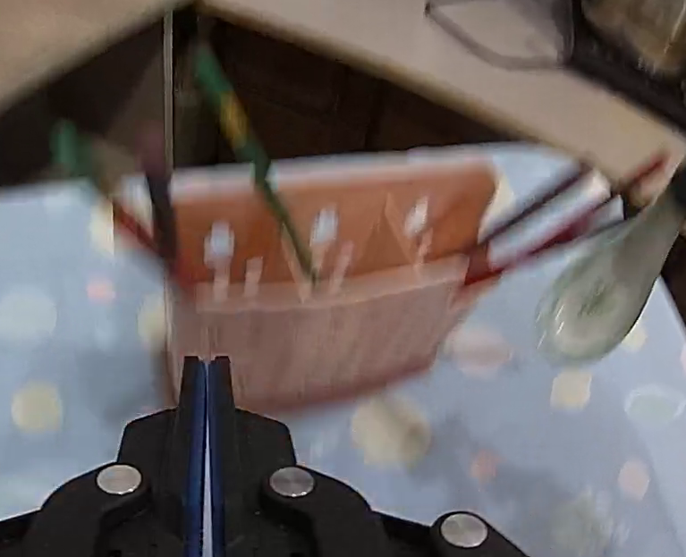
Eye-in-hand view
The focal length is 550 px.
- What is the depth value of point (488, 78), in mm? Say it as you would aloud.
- Six hundred twenty-eight millimetres.
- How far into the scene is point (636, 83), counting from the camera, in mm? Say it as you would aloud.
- Six hundred sixty-two millimetres.
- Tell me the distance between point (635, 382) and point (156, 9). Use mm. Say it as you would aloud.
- Six hundred sixteen millimetres.
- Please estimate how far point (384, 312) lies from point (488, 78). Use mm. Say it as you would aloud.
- Four hundred seventy millimetres.
